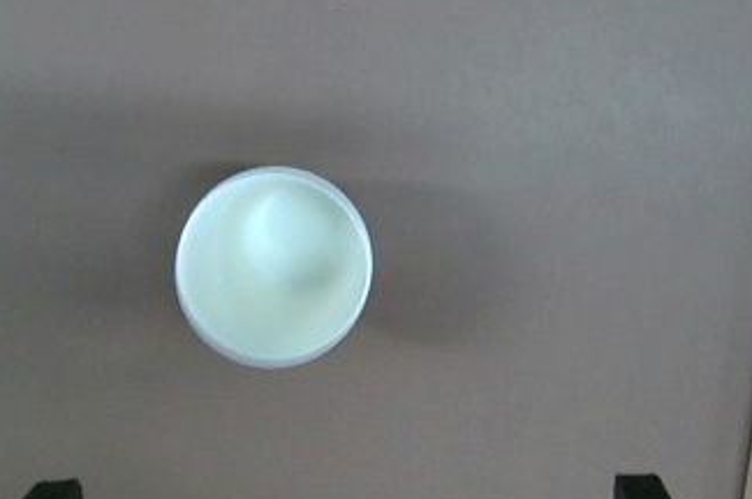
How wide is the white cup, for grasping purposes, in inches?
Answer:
~3.0 inches
